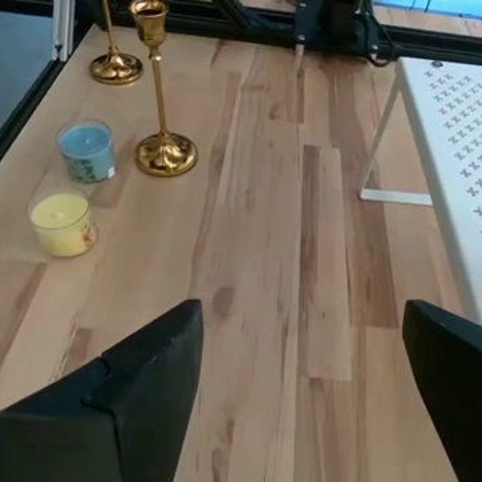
Distance the end effector must still advance to come level with the tall brass candle stick holder @ (165, 151)? (in millimetres)
Answer: 370
How far forward until the jaws are level with the small blue candle? (in millimetres)
Answer: 346
To center the small blue candle on the gripper's axis, what sideways and vertical motion is required? (in millimetres)
Answer: left 197 and up 3
Say whether the arm needs to shift left or right to align with the tall brass candle stick holder @ (165, 151).
Answer: left
